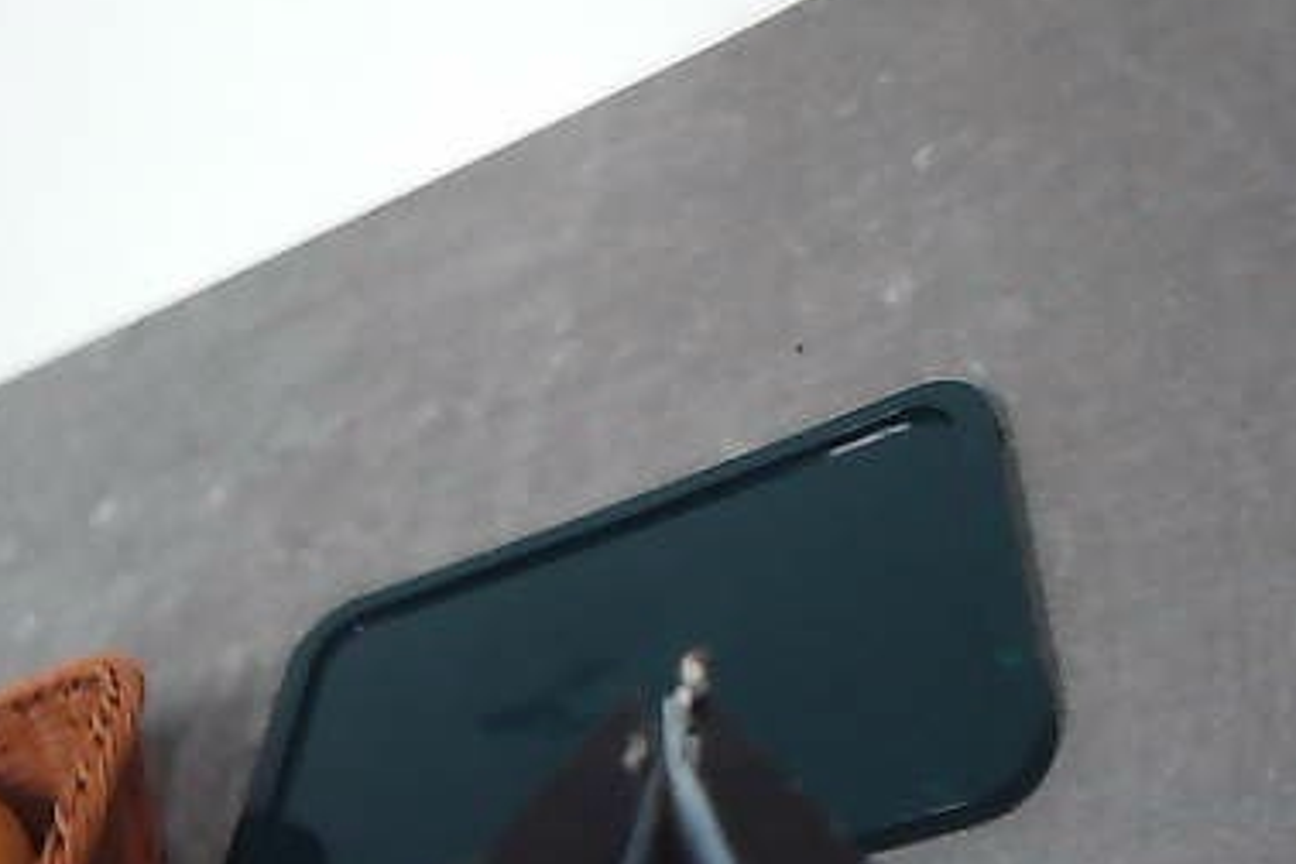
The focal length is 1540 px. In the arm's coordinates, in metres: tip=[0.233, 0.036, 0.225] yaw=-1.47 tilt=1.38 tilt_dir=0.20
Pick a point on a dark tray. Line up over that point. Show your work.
Dark tray: at (845, 612)
Where the gripper would land: below the image
Offset right in the image ≈ -0.040 m
Offset up in the image ≈ 0.256 m
Image right, in the arm's axes = (cos(yaw), sin(yaw)) = (cos(-1.47), sin(-1.47)) = (0.101, -0.995)
Image up, in the arm's axes = (-sin(yaw), cos(yaw)) = (0.995, 0.101)
Move = offset right × image right + offset up × image up = -0.040 × (0.101, -0.995) + 0.256 × (0.995, 0.101) = (0.251, 0.066) m
Target = tip + move = (0.233, 0.036) + (0.251, 0.066) = (0.484, 0.102) m
Distance to move = √(0.251² + 0.066²) = 0.260 m
Already lined up (within 0.02 m)? 0.260 ≥ 0.02, so no
